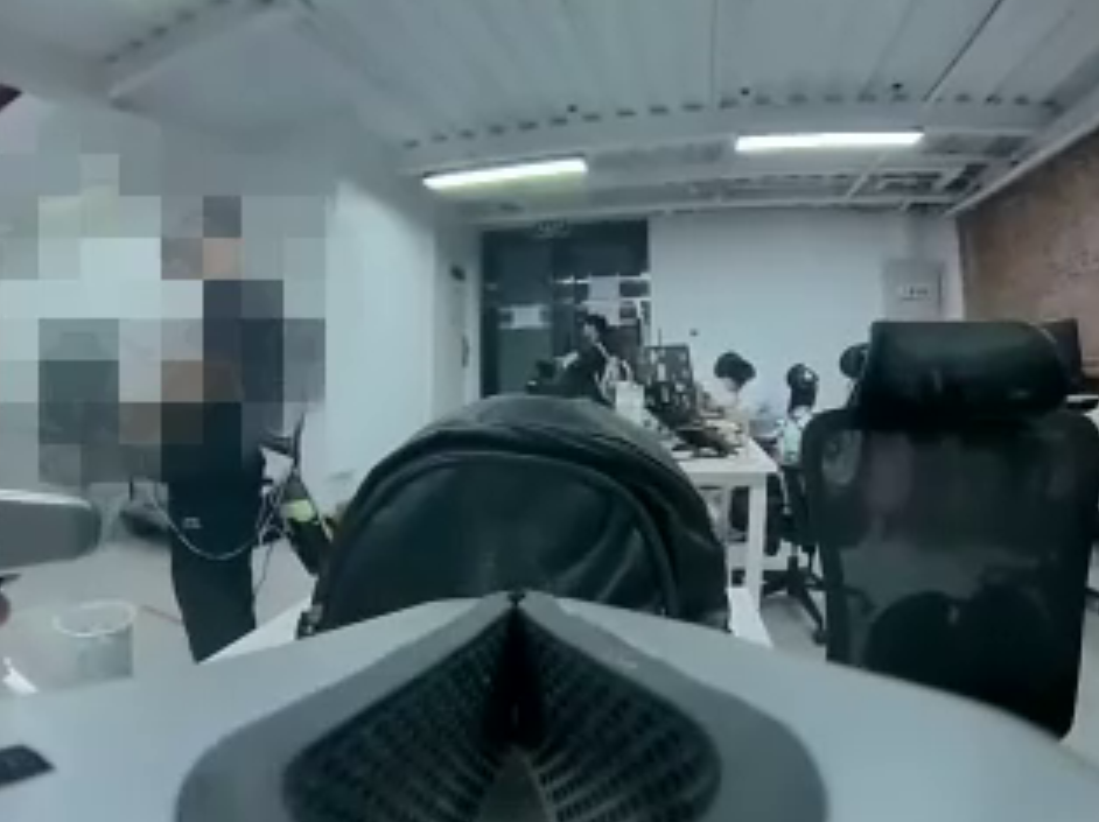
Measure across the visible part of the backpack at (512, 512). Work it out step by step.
True span: about 26.1 cm
Endpoints: (339, 515), (706, 509)
Apparent span = sqrt((706 - 339)^2 + (515 - 509)^2) = 367 px
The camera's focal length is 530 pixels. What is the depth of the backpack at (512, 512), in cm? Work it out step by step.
Depth = focal length * true span / apparent span = 530 * 26.1 / 367 = 37.7 cm
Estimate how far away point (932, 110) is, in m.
2.90
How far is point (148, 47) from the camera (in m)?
2.36
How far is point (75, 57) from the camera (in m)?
2.38
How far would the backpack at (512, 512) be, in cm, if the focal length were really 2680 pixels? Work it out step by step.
Depth = focal length * true span / apparent span = 2680 * 26.1 / 367 = 190.6 cm
